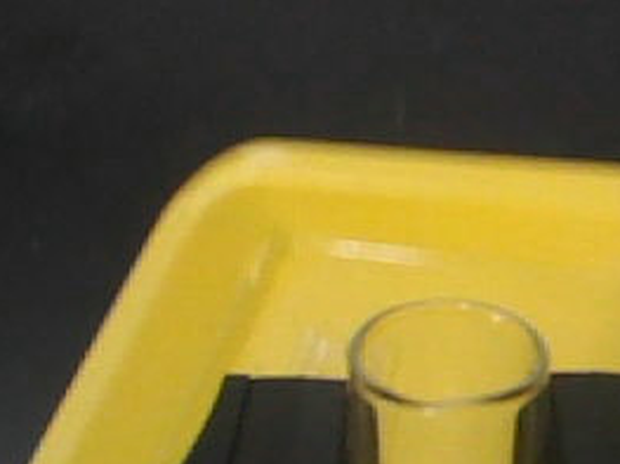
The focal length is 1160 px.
> How far from the camera would you say the point at (48, 392) is?
Roughly 46.2 centimeters from the viewpoint.
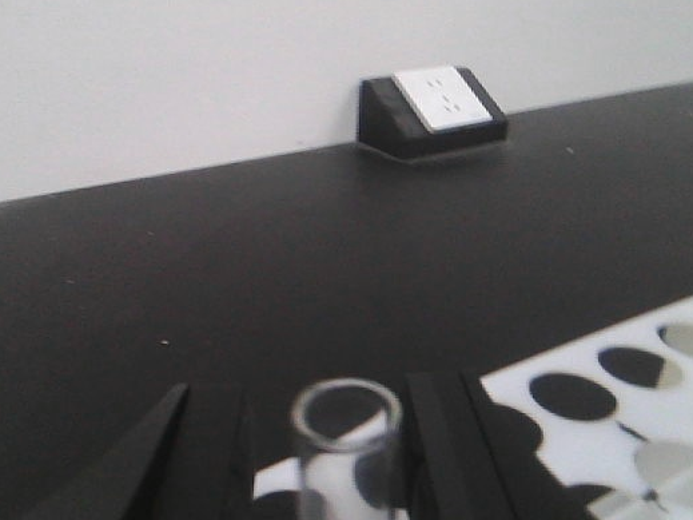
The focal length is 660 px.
> How far from the camera would you say the point at (552, 189) is?
Roughly 61.4 centimeters from the viewpoint.
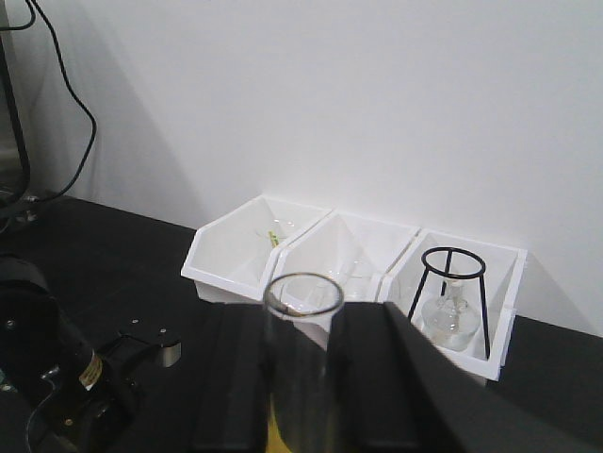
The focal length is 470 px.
> How far from the camera would you say the point at (414, 357) is?
Roughly 8.7 centimeters from the viewpoint.
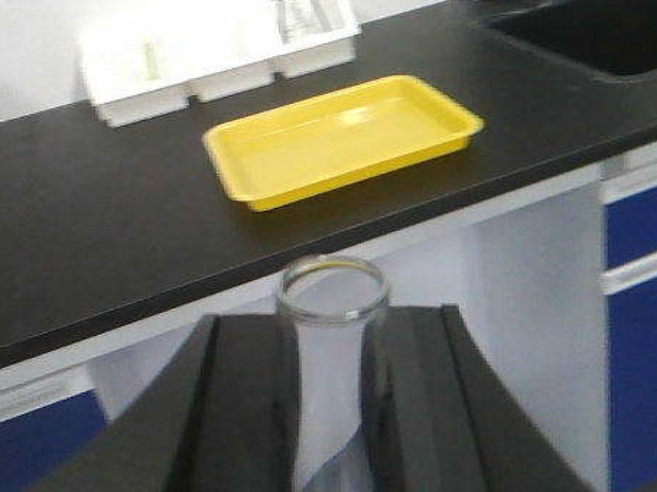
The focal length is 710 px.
> How far from the camera would you say the point at (568, 276) is?
Roughly 107.0 centimeters from the viewpoint.
